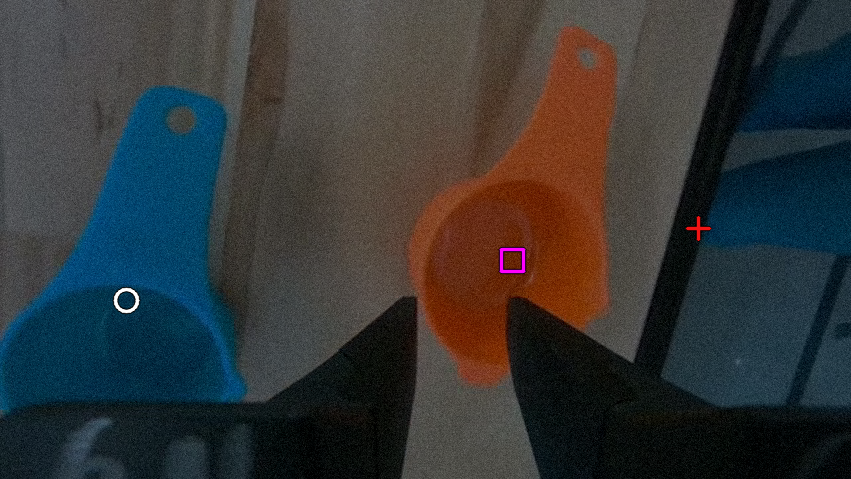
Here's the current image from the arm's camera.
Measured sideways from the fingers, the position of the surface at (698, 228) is 15.2 centimetres right.
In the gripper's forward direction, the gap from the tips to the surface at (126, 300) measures 6.2 centimetres.
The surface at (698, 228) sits 25.7 centimetres from the camera.
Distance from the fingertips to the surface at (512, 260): 10.8 centimetres.
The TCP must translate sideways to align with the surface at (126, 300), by 13.6 centimetres left.
